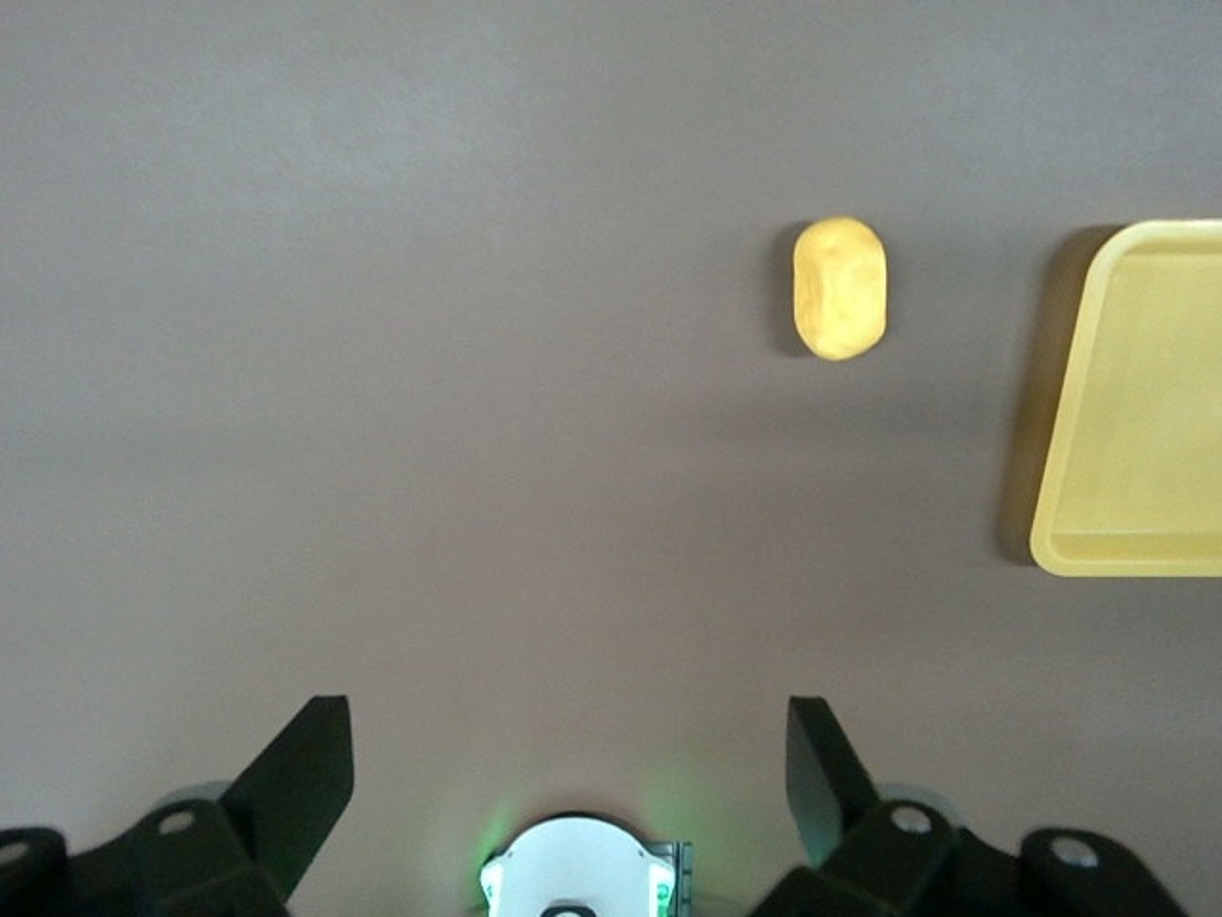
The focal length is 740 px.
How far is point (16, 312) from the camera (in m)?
0.531
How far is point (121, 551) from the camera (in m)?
0.600
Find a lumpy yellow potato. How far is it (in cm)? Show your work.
Position in the image: (837, 253)
Endpoints: (840, 216), (840, 358)
Size in the image = 358 - 216 = 142 px
Real size ≈ 8.9 cm
Distance = focal length · real size / size in the image = 740 · 8.9 / 142 = 46.4 cm
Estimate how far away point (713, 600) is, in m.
0.598
